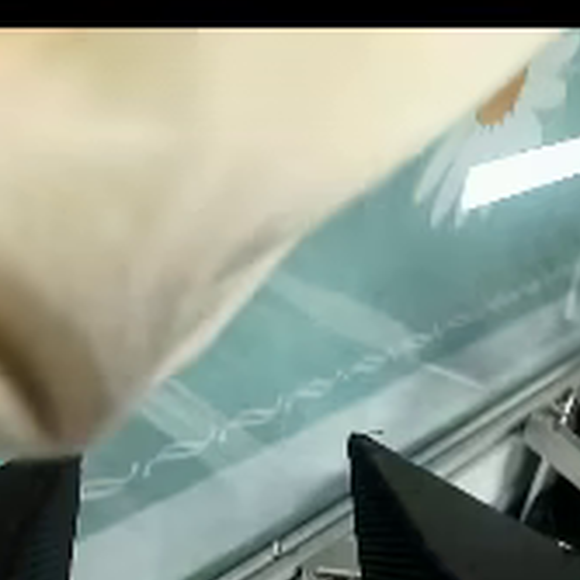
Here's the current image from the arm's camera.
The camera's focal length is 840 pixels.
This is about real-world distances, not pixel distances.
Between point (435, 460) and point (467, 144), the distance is 177 millimetres.
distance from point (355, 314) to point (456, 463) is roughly 169 millimetres
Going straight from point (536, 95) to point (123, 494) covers 241 millimetres.
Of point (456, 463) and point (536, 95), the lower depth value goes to point (536, 95).
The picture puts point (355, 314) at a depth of 333 millimetres.
